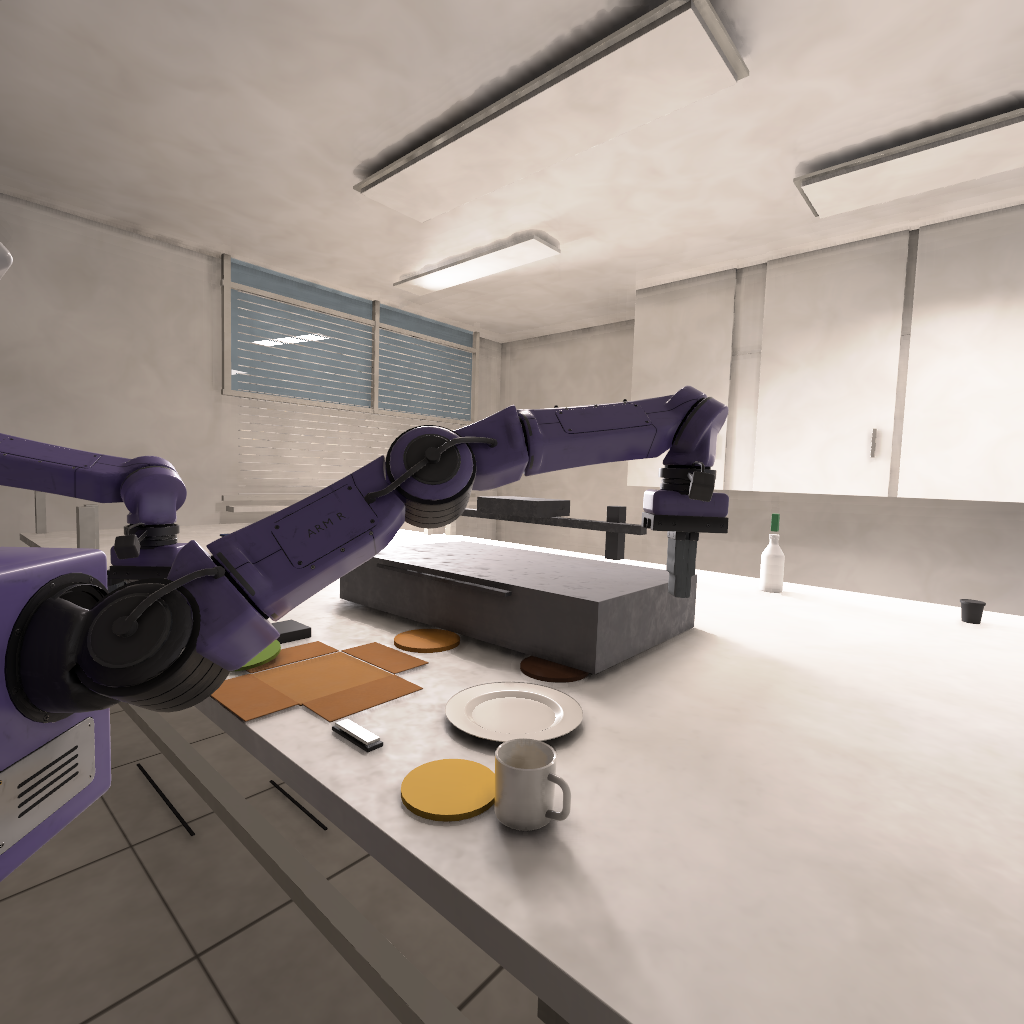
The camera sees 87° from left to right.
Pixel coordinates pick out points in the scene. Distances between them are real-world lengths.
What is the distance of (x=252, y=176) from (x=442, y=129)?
143.3cm

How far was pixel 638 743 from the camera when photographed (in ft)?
3.316

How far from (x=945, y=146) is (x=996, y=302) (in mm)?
1453

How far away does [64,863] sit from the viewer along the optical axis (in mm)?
1717

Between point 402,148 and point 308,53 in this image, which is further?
point 402,148

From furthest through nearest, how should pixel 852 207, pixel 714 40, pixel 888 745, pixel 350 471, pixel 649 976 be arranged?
pixel 350 471, pixel 852 207, pixel 714 40, pixel 888 745, pixel 649 976

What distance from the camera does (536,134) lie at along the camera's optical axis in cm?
281.1

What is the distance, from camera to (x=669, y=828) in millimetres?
768

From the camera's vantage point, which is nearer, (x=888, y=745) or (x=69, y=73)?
(x=888, y=745)

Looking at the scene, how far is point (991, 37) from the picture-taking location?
2.273 metres

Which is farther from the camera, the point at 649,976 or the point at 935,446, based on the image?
the point at 935,446

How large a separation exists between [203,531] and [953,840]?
14.384ft

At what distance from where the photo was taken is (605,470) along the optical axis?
22.236ft

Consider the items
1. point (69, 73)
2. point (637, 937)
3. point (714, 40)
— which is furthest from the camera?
point (69, 73)

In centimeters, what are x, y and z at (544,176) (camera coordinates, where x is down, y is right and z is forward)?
(-213.8, 20.7, 343.9)

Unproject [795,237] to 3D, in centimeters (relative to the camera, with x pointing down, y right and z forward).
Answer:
(-212.6, 219.6, 417.9)

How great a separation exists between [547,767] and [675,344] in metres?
5.101

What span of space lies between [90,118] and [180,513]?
297.0cm

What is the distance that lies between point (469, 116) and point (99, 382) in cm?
361.8

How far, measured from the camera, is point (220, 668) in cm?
48.7

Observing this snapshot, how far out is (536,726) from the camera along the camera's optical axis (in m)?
1.055

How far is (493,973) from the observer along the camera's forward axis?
138.6 centimetres

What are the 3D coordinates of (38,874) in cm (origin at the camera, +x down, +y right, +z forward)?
(112.1, -146.4, 166.8)
